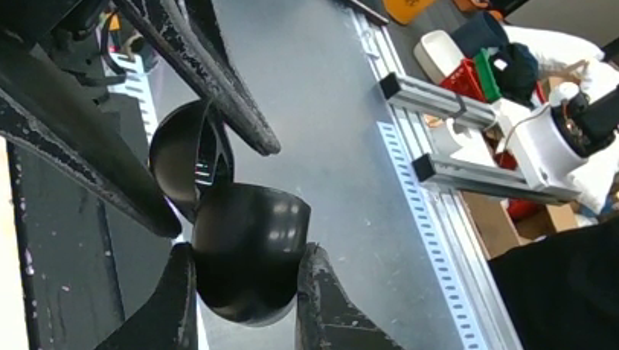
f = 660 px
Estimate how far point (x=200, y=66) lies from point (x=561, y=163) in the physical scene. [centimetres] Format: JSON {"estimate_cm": 97.8}
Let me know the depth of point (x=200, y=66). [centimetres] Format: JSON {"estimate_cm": 15.3}
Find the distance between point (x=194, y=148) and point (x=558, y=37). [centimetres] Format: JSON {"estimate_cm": 370.5}
